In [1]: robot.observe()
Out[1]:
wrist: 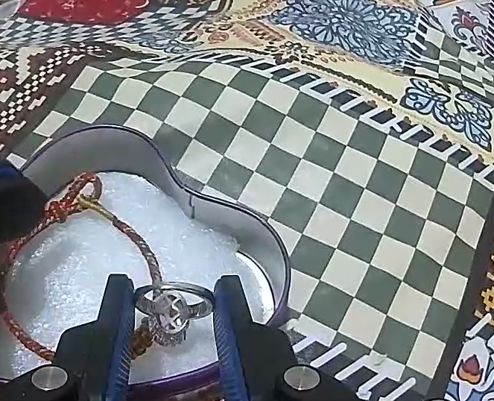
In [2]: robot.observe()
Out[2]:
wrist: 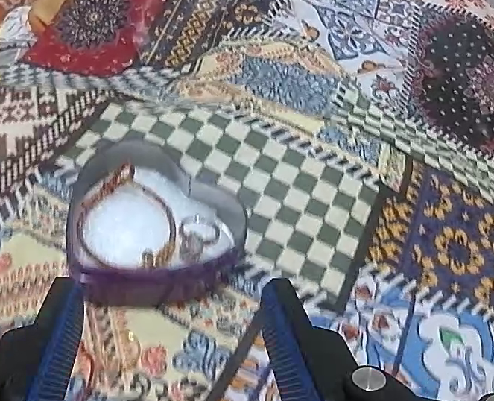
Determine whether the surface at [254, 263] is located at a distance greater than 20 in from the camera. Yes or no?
no

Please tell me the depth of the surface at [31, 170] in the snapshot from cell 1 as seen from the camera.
5.8 in

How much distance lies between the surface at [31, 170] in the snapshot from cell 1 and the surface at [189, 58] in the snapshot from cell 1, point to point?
4.1 in

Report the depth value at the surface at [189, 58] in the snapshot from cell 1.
8.6 in

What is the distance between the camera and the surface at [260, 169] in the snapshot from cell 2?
12.3 in

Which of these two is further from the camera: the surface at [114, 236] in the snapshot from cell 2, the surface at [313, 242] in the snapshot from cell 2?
the surface at [313, 242] in the snapshot from cell 2

